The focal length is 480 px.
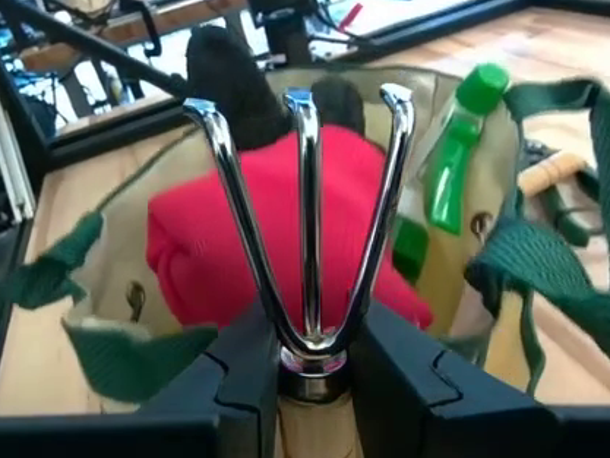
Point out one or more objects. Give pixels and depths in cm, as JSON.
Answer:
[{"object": "three-tined metal fork", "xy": [310, 211], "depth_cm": 8.5}, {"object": "green spray bottle", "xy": [452, 144], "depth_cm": 17.0}]

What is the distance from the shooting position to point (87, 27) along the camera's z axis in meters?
1.465

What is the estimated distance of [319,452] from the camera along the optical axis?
0.095 m

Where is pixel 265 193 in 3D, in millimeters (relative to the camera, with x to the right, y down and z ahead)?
(-12, -11, 144)

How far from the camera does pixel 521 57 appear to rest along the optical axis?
1.869 ft

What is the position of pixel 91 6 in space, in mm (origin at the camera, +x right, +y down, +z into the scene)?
(-720, -750, 1561)

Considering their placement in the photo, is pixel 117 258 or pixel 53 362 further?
pixel 53 362

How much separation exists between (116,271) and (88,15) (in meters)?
1.660

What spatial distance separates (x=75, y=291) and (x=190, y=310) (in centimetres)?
4.6

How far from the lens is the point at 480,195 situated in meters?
0.156

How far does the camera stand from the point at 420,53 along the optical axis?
0.654 meters

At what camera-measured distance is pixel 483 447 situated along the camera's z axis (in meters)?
0.047

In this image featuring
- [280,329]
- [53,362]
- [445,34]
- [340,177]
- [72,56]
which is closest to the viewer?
[280,329]

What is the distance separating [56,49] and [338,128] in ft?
4.951

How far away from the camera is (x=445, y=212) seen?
0.511 feet

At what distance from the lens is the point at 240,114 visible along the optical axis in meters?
0.169

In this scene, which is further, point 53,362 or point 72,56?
point 72,56

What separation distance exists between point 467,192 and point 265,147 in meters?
0.069
